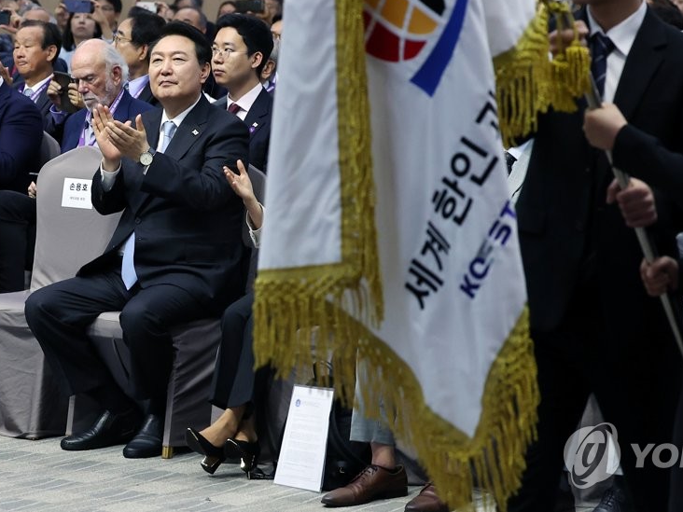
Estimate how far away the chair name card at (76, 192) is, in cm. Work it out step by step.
Edge pixels: (76, 178), (76, 208)
Actual size ≈ 12.4 cm
Size in the image = 208 - 178 = 30 px
Focal length ≈ 2630 px
Depth = focal length * actual size / size in the image = 2630 * 12.4 / 30 = 1087.1 cm
